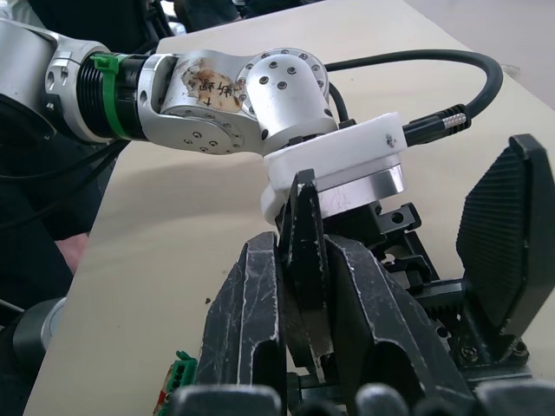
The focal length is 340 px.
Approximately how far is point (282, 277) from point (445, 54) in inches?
6.70

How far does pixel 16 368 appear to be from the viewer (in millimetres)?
325

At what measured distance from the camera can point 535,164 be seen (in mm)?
69

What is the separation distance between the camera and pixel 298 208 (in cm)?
7.8

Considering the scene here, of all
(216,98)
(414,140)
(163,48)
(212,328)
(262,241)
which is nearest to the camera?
(212,328)

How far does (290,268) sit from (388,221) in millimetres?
75

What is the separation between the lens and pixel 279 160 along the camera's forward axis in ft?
0.348

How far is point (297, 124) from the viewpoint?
181mm

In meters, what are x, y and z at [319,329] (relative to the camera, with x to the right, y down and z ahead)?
(0.010, 0.031, 0.084)

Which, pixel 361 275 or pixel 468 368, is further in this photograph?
pixel 468 368

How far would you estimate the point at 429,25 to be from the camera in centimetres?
39.5

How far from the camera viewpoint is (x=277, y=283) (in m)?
0.070

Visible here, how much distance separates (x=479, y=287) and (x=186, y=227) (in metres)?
0.198

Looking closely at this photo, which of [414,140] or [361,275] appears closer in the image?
[361,275]

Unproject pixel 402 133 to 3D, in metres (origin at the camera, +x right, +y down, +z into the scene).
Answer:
(0.039, -0.022, 0.107)

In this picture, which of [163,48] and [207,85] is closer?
[207,85]

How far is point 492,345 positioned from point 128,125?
0.225m

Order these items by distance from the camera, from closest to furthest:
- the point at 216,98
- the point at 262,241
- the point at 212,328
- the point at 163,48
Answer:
the point at 212,328, the point at 262,241, the point at 216,98, the point at 163,48

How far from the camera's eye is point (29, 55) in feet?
0.704

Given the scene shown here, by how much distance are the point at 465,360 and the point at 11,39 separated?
0.956 feet

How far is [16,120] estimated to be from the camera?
0.218 m

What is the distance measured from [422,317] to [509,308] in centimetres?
3.2

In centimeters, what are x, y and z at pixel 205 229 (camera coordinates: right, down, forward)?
(-5.4, 1.8, 24.3)
